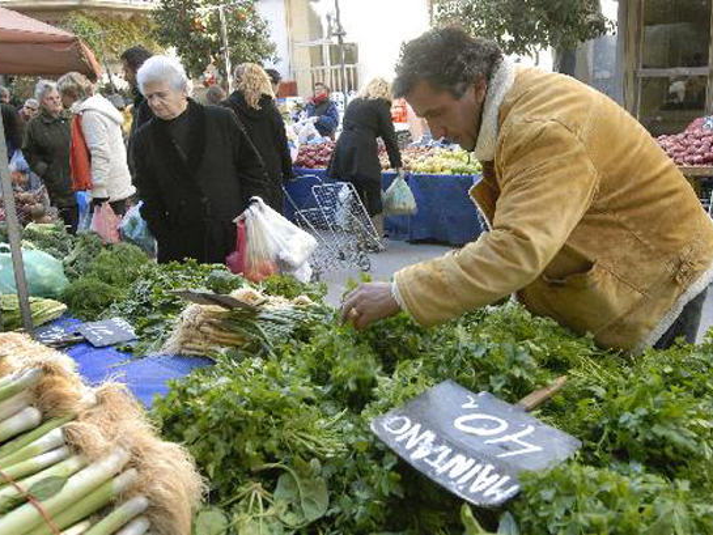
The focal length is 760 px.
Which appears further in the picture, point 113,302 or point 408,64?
point 113,302

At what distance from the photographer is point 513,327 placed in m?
2.31

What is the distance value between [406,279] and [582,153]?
61 cm

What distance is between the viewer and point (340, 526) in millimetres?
1679

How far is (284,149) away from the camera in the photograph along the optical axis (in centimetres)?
745

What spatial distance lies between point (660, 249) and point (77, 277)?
3.10 m

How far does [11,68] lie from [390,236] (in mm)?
4875

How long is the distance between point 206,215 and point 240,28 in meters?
14.4

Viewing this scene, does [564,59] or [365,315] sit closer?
[365,315]

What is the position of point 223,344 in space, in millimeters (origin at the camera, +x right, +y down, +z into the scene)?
(-493, 285, 2819)

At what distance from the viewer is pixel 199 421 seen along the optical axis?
5.88ft

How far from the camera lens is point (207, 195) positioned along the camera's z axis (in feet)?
15.2

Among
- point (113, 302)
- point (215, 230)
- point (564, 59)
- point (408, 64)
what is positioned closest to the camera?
point (408, 64)

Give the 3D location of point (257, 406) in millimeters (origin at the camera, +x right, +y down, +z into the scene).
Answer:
(-235, 328, 1805)

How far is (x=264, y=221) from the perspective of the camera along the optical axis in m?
4.56

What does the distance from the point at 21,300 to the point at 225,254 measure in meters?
1.81

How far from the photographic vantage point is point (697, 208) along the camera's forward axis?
2.59 meters

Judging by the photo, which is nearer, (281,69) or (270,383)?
(270,383)

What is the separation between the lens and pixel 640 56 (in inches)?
494

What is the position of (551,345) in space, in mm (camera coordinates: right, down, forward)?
(564, 227, 2214)

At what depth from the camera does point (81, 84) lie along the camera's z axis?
26.3 ft

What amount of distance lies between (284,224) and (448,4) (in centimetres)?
832

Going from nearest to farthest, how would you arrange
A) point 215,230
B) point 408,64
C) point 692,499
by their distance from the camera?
1. point 692,499
2. point 408,64
3. point 215,230
